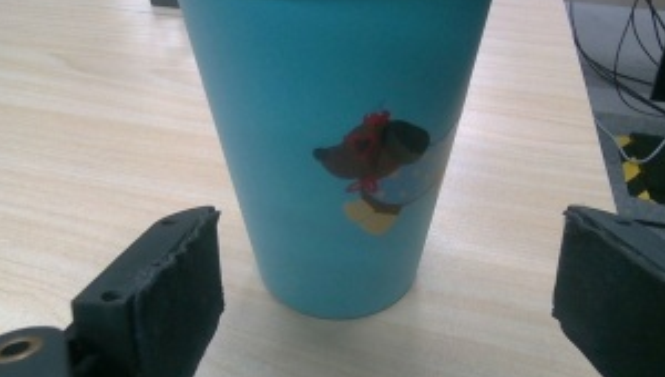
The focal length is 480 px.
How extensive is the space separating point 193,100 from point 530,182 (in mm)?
192

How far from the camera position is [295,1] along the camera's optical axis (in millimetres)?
89

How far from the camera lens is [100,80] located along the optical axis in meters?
0.311

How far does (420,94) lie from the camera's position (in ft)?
0.351

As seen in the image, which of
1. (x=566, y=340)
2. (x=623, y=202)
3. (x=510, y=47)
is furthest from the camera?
(x=623, y=202)

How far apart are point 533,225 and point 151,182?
6.66 inches

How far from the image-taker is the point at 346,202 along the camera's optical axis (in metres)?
0.124

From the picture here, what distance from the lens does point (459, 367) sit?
0.483 feet

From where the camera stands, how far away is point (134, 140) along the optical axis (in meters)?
0.254

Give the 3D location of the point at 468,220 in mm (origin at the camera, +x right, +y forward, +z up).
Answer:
(57, 200, -14)

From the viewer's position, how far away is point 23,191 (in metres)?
0.219

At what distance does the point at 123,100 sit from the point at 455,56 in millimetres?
238

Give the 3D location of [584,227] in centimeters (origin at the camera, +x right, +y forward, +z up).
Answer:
(4.6, 8.6, -0.7)

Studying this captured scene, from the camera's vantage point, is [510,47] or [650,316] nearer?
[650,316]

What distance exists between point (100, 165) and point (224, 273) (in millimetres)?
101

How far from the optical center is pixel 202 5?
0.100 m

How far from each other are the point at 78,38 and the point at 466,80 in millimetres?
350

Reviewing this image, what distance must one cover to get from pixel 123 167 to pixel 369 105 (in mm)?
169

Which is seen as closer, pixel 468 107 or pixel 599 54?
pixel 468 107

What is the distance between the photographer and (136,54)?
0.346 meters

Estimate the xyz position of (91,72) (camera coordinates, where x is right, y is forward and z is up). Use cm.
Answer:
(-15.9, 32.3, 7.7)

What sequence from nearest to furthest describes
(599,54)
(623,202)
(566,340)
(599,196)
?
1. (566,340)
2. (599,196)
3. (623,202)
4. (599,54)

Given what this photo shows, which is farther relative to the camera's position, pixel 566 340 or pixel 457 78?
pixel 566 340
